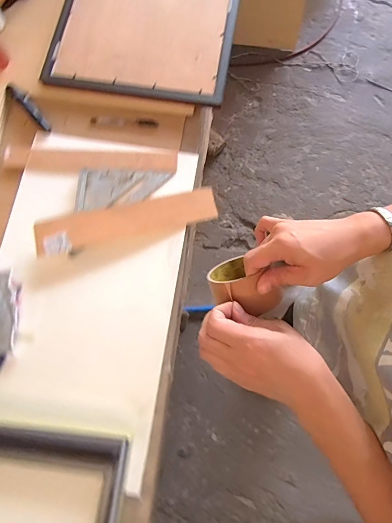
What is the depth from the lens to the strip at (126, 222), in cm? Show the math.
Opposite edges: (34, 240), (216, 205)
Physical size across the view ≈ 36.1 cm
Apparent size = √((216 − 34)² + (240 − 205)²) = 185 px
Focal length ≈ 320 px
Distance from the camera = focal length × physical size ÷ apparent size = 320 × 36.1 ÷ 185 = 62.4 cm
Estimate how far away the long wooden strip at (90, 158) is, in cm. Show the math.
Opposite edges: (3, 159), (177, 164)
Physical size across the view ≈ 35.4 cm
Apparent size = √((177 − 3)² + (164 − 159)²) = 174 px
Distance from the camera = focal length × physical size ÷ apparent size = 320 × 35.4 ÷ 174 = 65.1 cm
